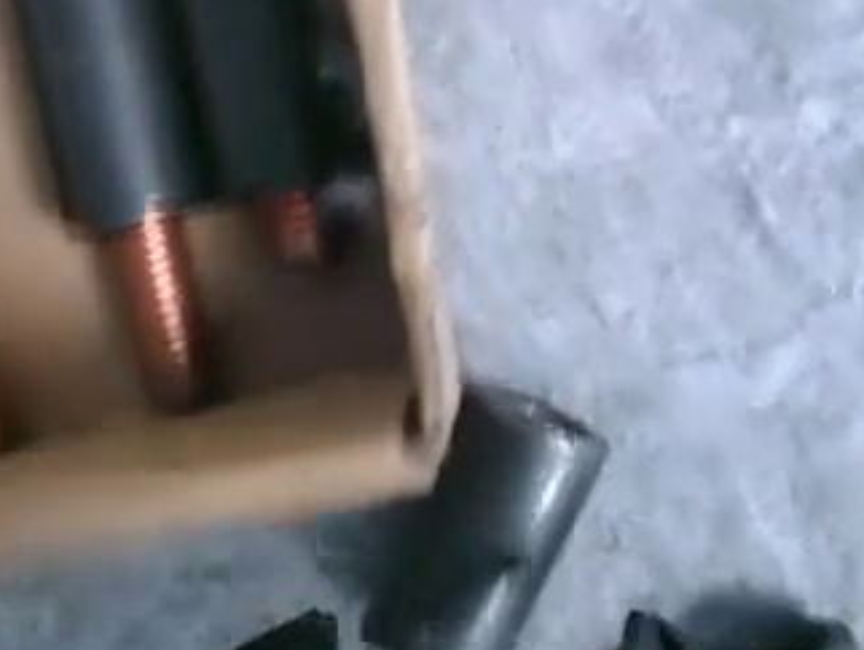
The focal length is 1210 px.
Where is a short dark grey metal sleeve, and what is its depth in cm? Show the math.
Location: (484, 541)
Opposite edges: (414, 511), (548, 573)
Apparent size = √((548 - 414)² + (573 - 511)²) = 148 px
True size ≈ 1.7 cm
Depth = focal length · true size / apparent size = 1210 · 1.7 / 148 = 13.9 cm
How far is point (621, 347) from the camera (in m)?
0.145
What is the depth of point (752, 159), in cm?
14.0
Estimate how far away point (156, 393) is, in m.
0.146
